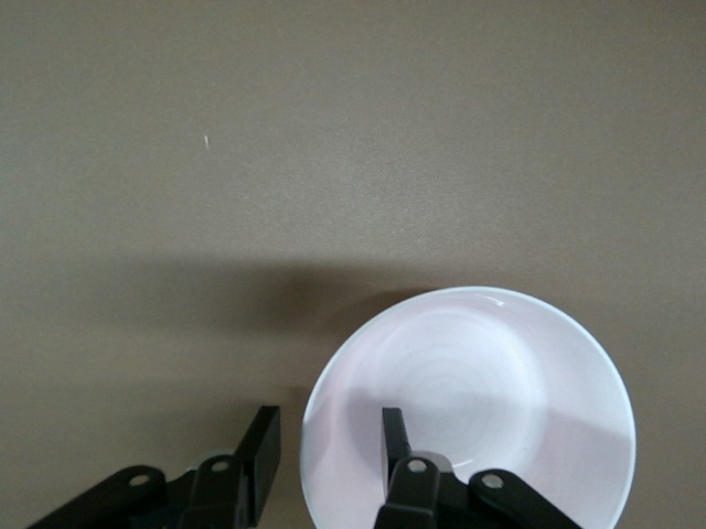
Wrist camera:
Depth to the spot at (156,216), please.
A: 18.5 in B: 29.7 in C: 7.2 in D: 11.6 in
C: 7.2 in
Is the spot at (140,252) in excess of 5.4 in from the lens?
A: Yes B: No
A: Yes
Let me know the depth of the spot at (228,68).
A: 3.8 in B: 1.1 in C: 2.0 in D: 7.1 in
D: 7.1 in
